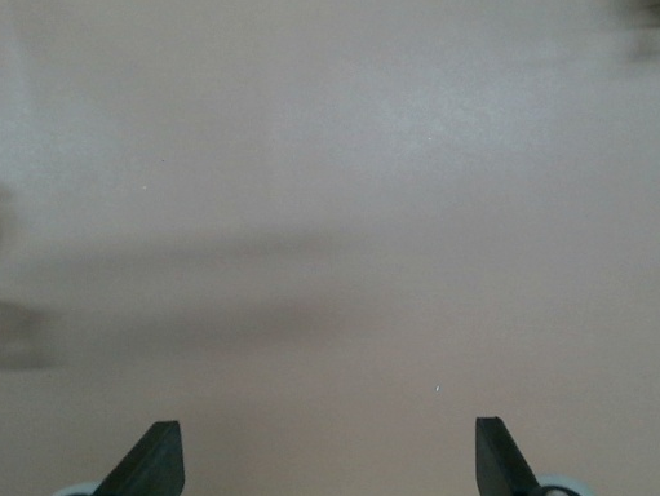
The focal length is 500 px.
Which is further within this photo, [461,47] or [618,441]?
[618,441]

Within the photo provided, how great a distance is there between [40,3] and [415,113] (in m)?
0.442

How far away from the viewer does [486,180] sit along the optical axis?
0.579 m

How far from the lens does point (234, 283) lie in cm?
62.1

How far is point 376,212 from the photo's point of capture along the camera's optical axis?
595 mm

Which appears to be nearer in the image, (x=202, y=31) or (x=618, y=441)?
(x=202, y=31)

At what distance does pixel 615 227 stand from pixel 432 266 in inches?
8.88

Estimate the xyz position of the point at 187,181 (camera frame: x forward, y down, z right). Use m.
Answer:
(0.604, -0.079, -0.168)

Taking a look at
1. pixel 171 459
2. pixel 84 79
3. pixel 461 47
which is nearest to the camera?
pixel 171 459

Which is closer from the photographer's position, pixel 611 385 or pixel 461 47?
pixel 461 47

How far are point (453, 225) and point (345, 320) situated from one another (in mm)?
177

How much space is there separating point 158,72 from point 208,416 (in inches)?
16.74

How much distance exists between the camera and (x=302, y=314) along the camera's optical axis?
62.2 cm

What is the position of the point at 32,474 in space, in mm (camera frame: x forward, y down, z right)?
(681, 298, -390)

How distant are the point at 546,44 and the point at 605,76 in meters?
0.078

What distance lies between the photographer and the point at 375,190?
0.591 meters

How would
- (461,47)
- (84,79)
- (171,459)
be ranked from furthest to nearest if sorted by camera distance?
1. (84,79)
2. (461,47)
3. (171,459)

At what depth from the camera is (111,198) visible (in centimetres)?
61.4

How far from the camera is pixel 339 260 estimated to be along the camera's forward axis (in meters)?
0.608

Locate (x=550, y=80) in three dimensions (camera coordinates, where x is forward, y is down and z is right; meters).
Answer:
(0.555, -0.192, 0.254)

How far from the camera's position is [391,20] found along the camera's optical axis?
0.557m

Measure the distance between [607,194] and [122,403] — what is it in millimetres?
657

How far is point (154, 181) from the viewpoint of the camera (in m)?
0.607
